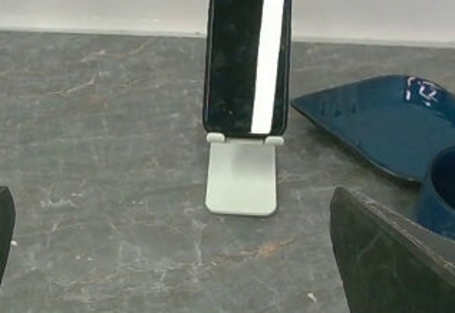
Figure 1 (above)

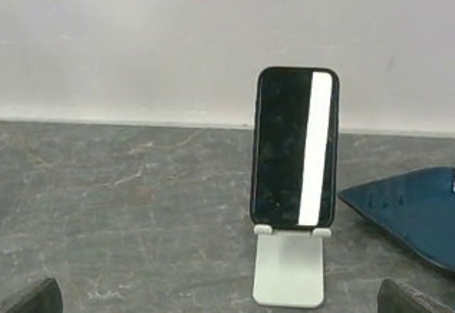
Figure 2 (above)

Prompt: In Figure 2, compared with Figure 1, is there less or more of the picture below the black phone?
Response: less

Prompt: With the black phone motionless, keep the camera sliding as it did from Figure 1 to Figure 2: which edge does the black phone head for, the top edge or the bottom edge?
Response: the bottom edge

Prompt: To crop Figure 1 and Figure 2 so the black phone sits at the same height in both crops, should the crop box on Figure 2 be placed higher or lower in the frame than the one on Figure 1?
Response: lower

